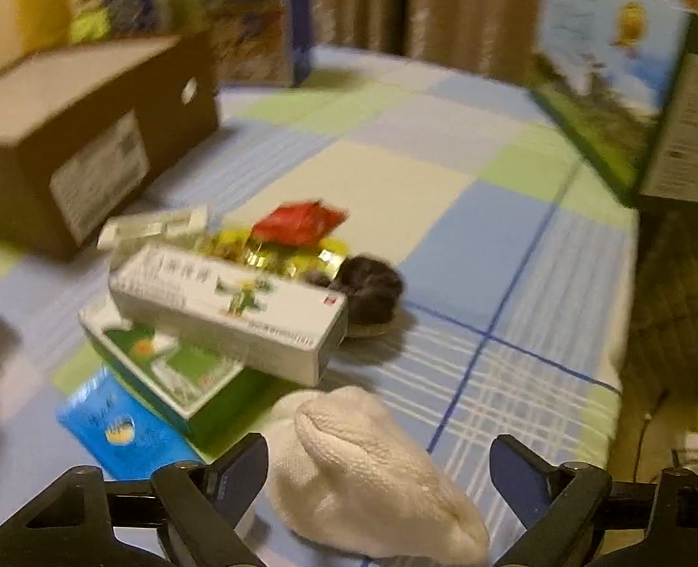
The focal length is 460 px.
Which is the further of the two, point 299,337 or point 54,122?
point 54,122

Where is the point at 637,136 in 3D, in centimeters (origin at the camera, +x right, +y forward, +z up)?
(25.4, 34.5, 13.8)

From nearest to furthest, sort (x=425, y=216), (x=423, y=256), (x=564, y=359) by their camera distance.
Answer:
(x=564, y=359) → (x=423, y=256) → (x=425, y=216)

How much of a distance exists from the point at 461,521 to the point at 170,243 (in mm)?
260

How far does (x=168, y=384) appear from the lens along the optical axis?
0.211 m

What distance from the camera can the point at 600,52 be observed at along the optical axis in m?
0.379

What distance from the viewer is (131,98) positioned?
0.345 metres

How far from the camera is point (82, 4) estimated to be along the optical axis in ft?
4.059

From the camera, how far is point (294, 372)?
210 mm

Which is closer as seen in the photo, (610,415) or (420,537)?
(420,537)

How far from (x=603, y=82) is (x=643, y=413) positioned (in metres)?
0.474

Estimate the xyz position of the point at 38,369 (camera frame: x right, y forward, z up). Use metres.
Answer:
(-0.205, 0.252, -0.050)

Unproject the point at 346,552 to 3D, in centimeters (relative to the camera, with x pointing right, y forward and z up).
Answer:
(-0.2, 18.0, -11.7)

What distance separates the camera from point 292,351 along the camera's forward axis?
0.203 metres

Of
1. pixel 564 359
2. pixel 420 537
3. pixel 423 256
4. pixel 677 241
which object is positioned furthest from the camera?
pixel 677 241

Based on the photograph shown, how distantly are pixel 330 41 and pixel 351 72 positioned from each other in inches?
48.86

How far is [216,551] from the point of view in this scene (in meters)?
0.061

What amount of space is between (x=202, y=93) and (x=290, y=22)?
0.490 feet

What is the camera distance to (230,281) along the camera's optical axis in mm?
227

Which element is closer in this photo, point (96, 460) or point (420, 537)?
point (420, 537)

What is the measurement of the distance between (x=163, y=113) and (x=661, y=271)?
627 millimetres

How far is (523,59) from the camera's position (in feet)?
4.435

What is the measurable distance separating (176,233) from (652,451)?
2.111 ft
